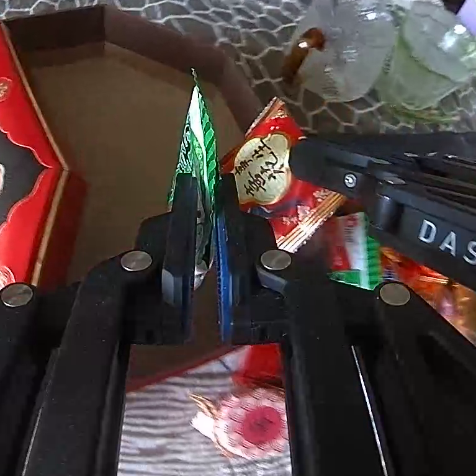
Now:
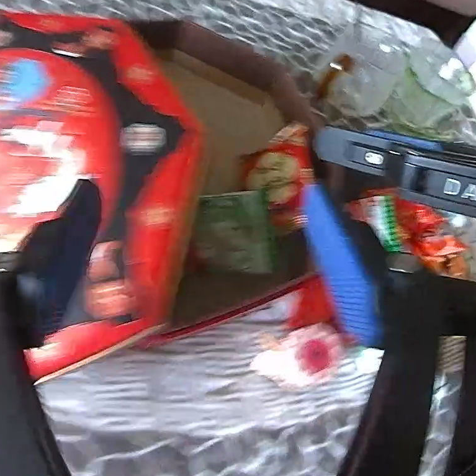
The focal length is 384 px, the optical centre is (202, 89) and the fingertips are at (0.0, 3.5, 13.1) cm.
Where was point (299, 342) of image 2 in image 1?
[242, 408]
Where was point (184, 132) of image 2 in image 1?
[42, 169]
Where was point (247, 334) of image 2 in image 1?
[184, 392]
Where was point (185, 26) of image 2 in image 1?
[112, 14]
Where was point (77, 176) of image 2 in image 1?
out of view
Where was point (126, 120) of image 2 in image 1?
out of view
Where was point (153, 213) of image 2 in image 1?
out of view
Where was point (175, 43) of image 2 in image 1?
[104, 35]
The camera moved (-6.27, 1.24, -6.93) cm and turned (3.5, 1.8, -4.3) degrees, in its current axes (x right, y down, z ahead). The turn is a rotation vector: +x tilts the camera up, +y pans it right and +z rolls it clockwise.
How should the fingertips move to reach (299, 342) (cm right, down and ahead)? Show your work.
Same point in image 1: (242, 408)
Lens distortion: too large to triangulate
Depth by eye ~ 20.8 cm
Right of the camera ~ 6.4 cm
Down from the camera ~ 16.7 cm
From the fingertips = (right, down, depth) - fingertips = (6.4, 16.7, 20.8) - (0.0, 3.5, 13.1) = (6.4, 13.2, 7.7) cm
Would closing now pinch that exact spot? no
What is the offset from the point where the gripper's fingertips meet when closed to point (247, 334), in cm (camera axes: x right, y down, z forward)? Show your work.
Same point in image 1: (184, 392)
Lens distortion: too large to triangulate
Depth by eye ~ 23.9 cm
Right of the camera ~ 3.3 cm
Down from the camera ~ 18.0 cm
From the fingertips = (right, down, depth) - fingertips = (3.3, 18.0, 23.9) - (0.0, 3.5, 13.1) = (3.3, 14.5, 10.8) cm
Would closing now pinch that exact spot? no
